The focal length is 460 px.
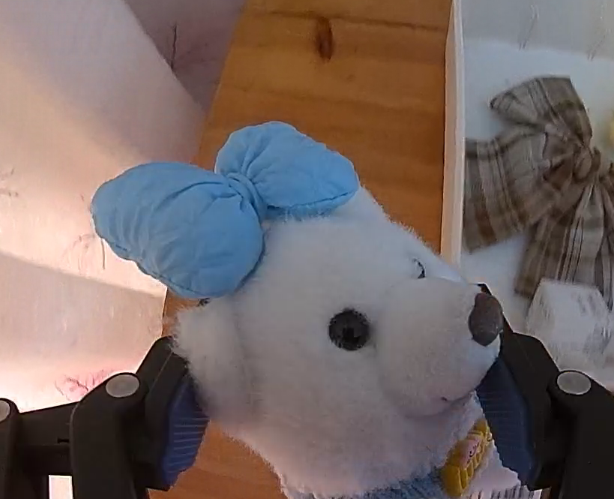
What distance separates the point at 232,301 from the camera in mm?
100

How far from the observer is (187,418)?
0.09 metres

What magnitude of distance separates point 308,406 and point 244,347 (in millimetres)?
18

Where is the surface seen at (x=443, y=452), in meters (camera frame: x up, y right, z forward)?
(-0.050, 0.031, 0.101)

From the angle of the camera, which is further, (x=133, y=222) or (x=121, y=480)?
(x=133, y=222)

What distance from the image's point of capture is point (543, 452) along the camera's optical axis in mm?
66

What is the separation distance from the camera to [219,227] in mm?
93

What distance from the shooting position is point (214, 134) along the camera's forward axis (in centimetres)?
37.3

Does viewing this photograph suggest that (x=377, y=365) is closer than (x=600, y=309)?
Yes

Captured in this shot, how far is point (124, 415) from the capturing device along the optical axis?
0.08 metres

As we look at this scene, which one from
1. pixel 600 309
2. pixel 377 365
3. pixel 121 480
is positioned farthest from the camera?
pixel 600 309

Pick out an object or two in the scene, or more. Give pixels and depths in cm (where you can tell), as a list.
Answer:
- white plush dog (342,350): 9.3 cm
- wooden table (333,49)
- plaid bow (558,192)
- white bin (451,124)

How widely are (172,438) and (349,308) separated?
4.4 centimetres

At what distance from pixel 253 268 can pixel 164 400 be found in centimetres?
3.4

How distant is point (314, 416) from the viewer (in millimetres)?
94

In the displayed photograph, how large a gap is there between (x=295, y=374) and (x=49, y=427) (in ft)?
0.17

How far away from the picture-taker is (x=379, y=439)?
0.310ft

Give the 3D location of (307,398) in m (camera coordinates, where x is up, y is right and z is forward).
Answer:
(-0.031, 0.000, 0.094)
